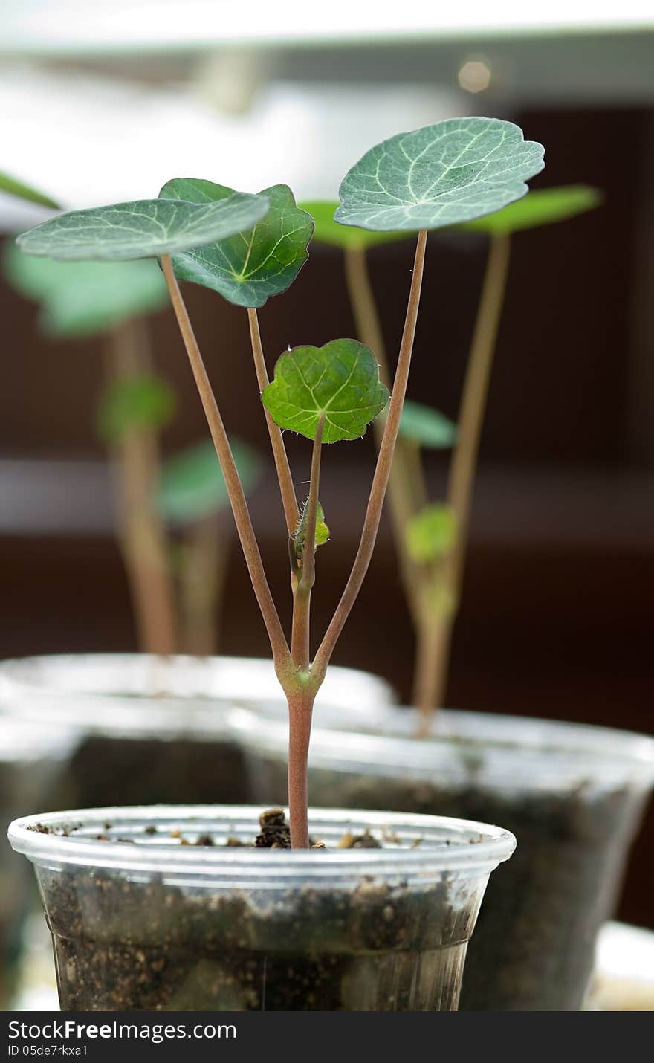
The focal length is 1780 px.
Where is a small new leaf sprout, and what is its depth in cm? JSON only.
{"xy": [142, 229], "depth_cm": 31.3}
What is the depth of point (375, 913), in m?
0.32
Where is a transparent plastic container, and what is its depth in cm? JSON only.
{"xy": [259, 908], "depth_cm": 31.4}
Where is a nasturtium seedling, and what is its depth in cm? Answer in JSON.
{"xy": [313, 373], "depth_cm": 32.5}
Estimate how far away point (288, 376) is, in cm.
32.5
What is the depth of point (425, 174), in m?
0.33
